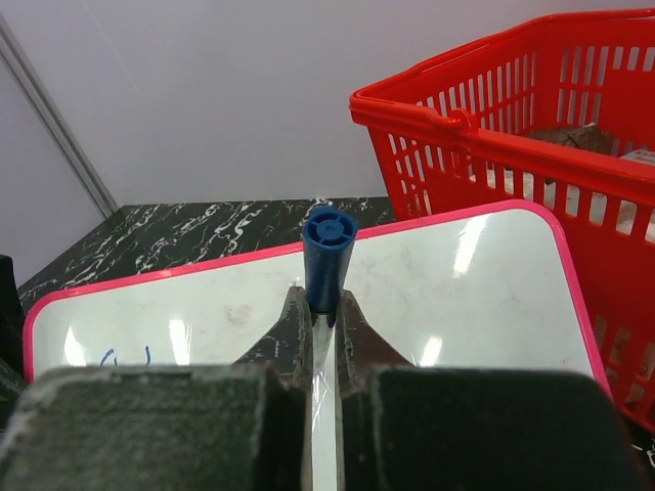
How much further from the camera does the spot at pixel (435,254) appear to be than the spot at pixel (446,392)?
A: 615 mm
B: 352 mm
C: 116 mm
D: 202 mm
D
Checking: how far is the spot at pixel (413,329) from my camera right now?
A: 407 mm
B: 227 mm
B
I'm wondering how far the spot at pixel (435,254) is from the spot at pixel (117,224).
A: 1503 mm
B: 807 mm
B
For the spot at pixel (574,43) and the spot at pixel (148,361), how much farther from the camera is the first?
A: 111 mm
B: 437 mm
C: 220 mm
C
